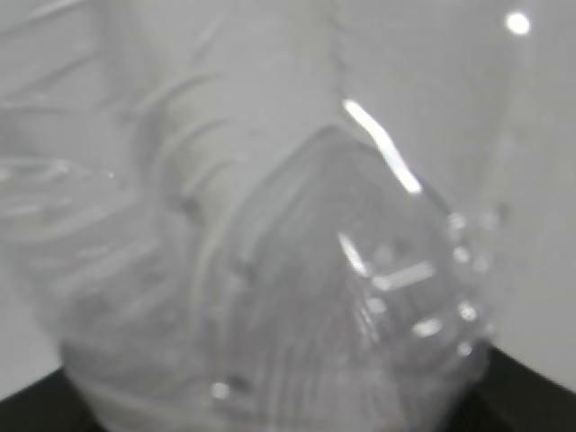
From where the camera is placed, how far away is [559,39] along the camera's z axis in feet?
1.159

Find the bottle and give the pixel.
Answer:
[270,252]

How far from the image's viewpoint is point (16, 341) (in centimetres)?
26.6

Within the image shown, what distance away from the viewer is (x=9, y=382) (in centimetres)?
26.1

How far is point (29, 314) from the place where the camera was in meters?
0.274
